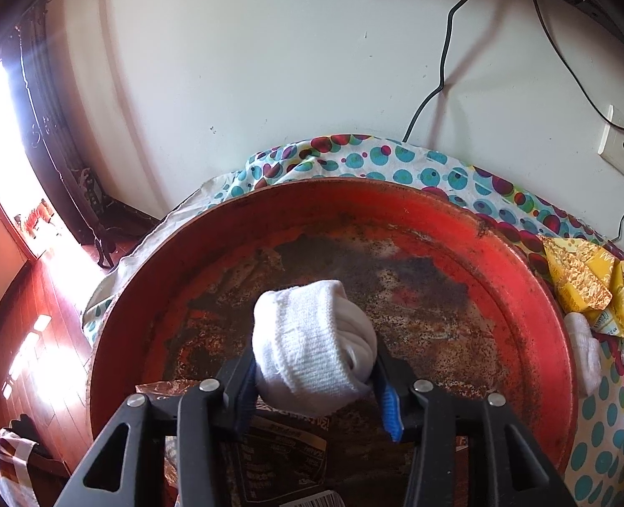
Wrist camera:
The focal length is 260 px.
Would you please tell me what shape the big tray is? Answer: The big tray is round, with a raised rim.
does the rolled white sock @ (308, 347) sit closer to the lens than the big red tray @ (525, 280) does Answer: yep
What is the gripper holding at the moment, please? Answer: A rolled-up white sock.
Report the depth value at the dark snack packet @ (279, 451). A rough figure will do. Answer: 9 centimetres
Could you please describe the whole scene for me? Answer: A dark gripper holds a rolled-up white sock above a worn red tray that rests on a cloth with colourful dots. A dark packet lies in the tray, and a shiny yellow packet is beside it on the right. Behind them is a pale wall with black cables, and a reddish wooden floor shows on the left.
